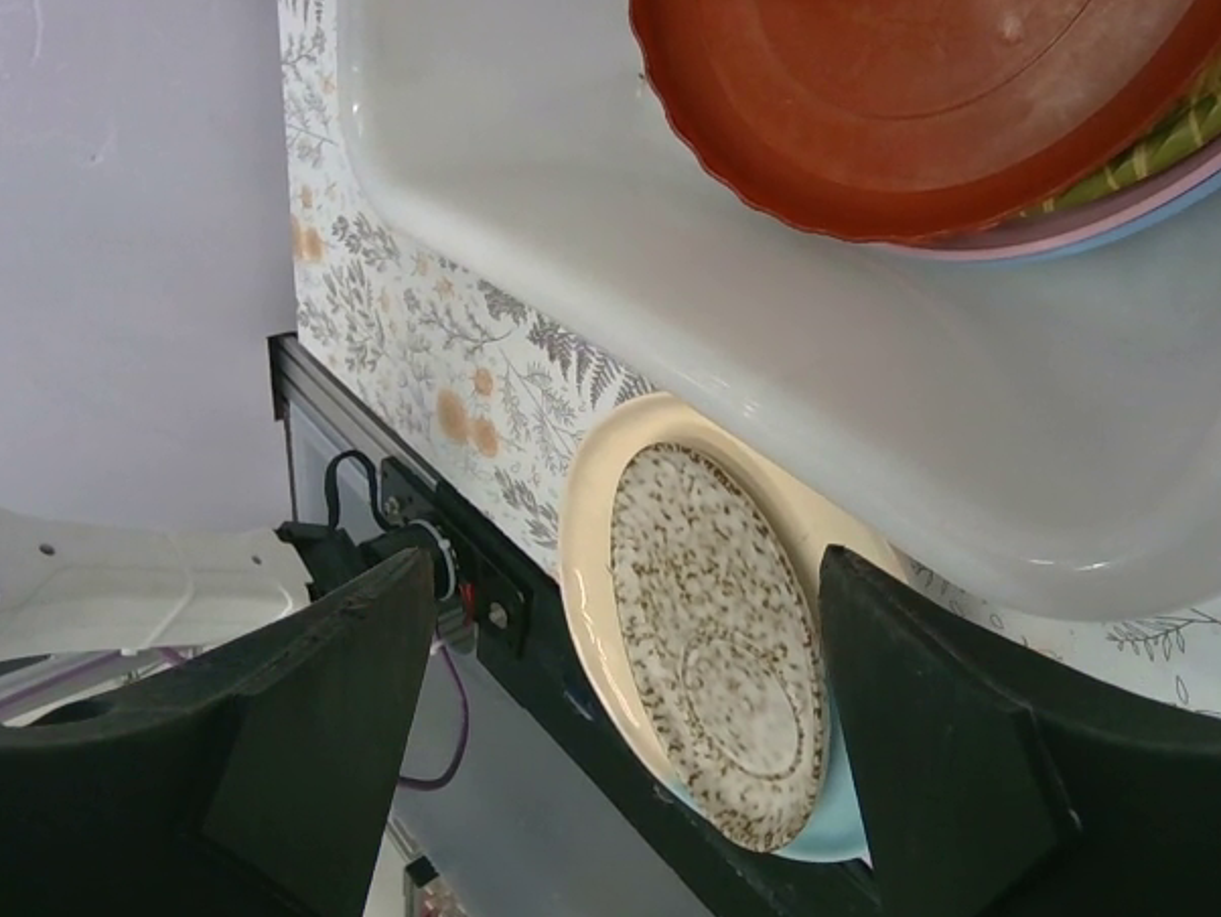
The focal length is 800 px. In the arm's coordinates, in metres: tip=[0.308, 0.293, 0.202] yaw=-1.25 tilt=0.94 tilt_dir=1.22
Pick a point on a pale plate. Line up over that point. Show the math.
Pale plate: pixel (806, 520)
Going straight down, the gripper lands at: (805, 489)
Offset right in the image ≈ -0.054 m
Offset up in the image ≈ -0.051 m
Image right, in the arm's axes = (cos(yaw), sin(yaw)) = (cos(-1.25), sin(-1.25)) = (0.315, -0.949)
Image up, in the arm's axes = (-sin(yaw), cos(yaw)) = (0.949, 0.315)
Move = offset right × image right + offset up × image up = -0.054 × (0.315, -0.949) + (-0.051) × (0.949, 0.315) = (-0.065, 0.035) m
New position = tip + move = (0.308, 0.293) + (-0.065, 0.035) = (0.243, 0.328) m
Length of the move = √((-0.065)² + 0.035²) = 0.074 m
Lined up before the move (within 0.02 m)? 0.074 ≥ 0.02, so no
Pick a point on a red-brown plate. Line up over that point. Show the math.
Red-brown plate: pixel (873, 104)
Going straight down, the gripper lands at: (805, 489)
Offset right in the image ≈ -0.042 m, after correcting for the viewing angle (in raw pixels, the point is right of the landing spot)
Offset up in the image ≈ 0.089 m
Image right, in the arm's axes = (cos(yaw), sin(yaw)) = (cos(-1.25), sin(-1.25)) = (0.315, -0.949)
Image up, in the arm's axes = (-sin(yaw), cos(yaw)) = (0.949, 0.315)
Move = offset right × image right + offset up × image up = -0.042 × (0.315, -0.949) + 0.089 × (0.949, 0.315) = (0.071, 0.068) m
New position = tip + move = (0.308, 0.293) + (0.071, 0.068) = (0.379, 0.361) m
Length of the move = √(0.071² + 0.068²) = 0.098 m
Lined up before the move (within 0.02 m)? 0.098 ≥ 0.02, so no
